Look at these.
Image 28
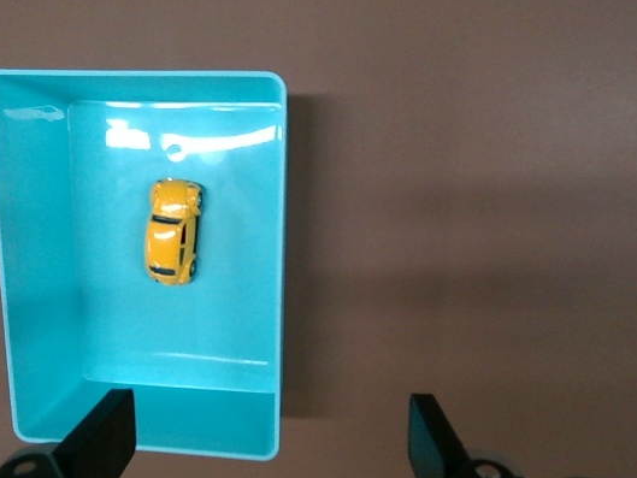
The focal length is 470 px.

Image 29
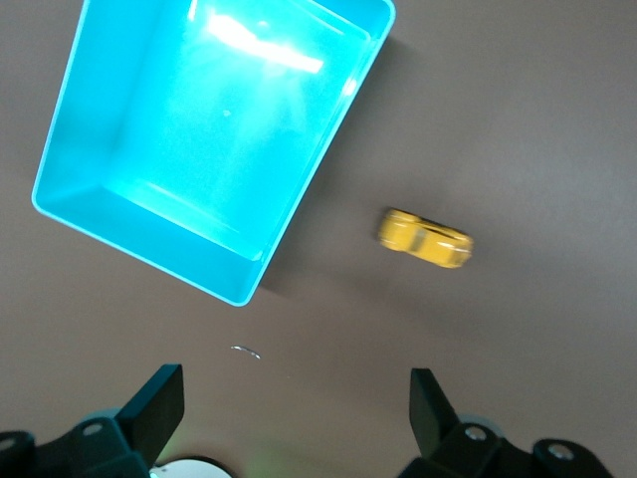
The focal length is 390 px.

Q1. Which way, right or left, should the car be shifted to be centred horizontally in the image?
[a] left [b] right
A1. a

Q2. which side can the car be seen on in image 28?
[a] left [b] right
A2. a

